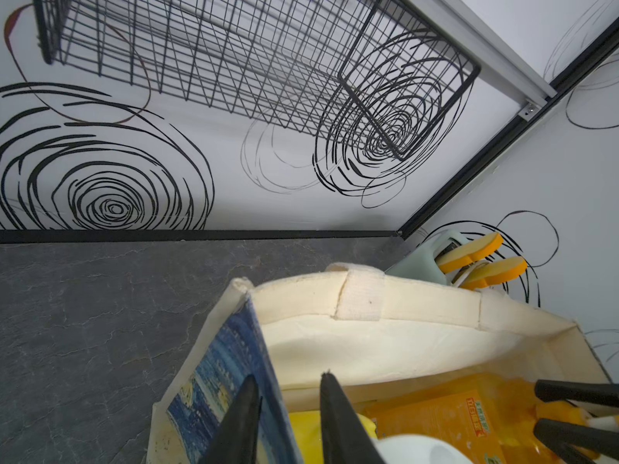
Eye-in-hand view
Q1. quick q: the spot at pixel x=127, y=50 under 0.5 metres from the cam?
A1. yes

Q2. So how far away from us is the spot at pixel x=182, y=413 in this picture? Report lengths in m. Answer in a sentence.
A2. Measured from the camera, the spot at pixel x=182, y=413 is 0.184 metres away.

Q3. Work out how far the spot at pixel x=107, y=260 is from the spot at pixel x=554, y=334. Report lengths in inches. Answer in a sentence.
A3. The spot at pixel x=107, y=260 and the spot at pixel x=554, y=334 sit about 21.2 inches from each other.

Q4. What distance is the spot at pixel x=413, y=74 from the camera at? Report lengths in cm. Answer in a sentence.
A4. The spot at pixel x=413, y=74 has a depth from the camera of 43.4 centimetres.

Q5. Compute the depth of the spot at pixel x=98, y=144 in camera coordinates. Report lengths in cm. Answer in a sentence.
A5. From the viewpoint of this photo, the spot at pixel x=98, y=144 is 31.8 centimetres away.

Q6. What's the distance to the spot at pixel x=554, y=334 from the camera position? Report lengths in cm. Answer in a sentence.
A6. The spot at pixel x=554, y=334 lies at roughly 27.0 centimetres from the camera.

